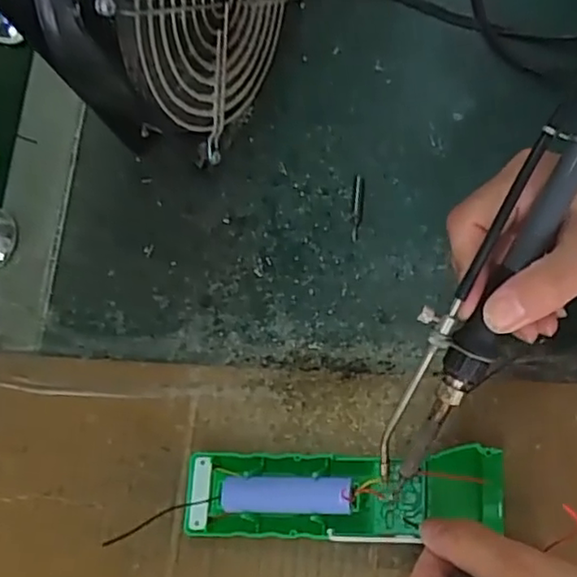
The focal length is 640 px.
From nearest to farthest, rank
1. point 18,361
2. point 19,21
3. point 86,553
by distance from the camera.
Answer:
point 19,21 < point 86,553 < point 18,361

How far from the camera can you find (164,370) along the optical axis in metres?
0.370

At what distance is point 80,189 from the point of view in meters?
0.410

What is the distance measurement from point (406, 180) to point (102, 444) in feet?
0.738

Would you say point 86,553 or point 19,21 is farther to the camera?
point 86,553

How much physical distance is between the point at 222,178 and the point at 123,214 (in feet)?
0.201

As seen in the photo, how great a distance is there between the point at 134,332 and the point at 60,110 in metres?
0.125

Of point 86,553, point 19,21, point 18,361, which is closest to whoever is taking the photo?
point 19,21

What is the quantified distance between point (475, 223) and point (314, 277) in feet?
0.427

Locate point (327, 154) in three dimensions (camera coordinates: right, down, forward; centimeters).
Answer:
(2.6, -7.9, 39.8)

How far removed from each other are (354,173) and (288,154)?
0.138ft

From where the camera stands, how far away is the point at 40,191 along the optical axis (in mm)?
409

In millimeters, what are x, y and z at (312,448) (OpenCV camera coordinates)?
(14, 86, 341)

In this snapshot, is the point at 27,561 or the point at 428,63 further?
the point at 428,63

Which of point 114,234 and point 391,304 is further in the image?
point 114,234

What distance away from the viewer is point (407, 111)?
39.2 cm

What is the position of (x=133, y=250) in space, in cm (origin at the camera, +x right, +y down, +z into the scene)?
(-8.5, -2.0, 40.0)

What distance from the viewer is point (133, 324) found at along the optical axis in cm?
38.8

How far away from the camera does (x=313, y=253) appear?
1.252 ft

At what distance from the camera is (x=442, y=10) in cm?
40.2

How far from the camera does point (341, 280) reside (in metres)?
0.375

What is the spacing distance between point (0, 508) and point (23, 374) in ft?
0.232

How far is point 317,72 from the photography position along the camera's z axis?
0.413 metres
